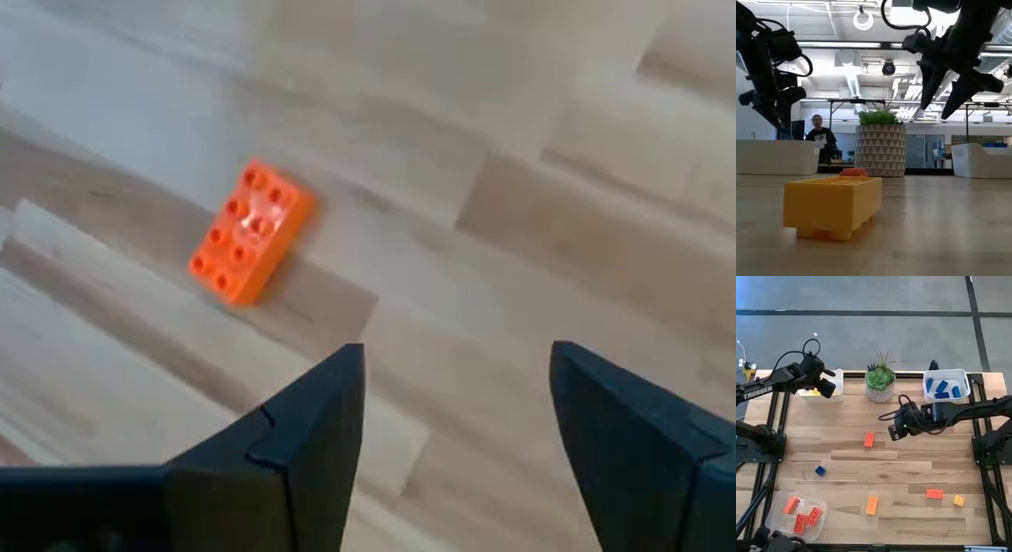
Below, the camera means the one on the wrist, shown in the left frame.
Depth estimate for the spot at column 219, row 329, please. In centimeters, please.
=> ~26.7 centimeters
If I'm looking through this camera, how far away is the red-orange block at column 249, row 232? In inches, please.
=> ~9.3 inches
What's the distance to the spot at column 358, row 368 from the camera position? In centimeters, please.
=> ~9.4 centimeters
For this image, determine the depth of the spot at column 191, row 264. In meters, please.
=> ~0.248 meters
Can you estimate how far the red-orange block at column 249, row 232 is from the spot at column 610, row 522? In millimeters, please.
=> ~195 millimeters
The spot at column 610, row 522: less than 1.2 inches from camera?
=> No
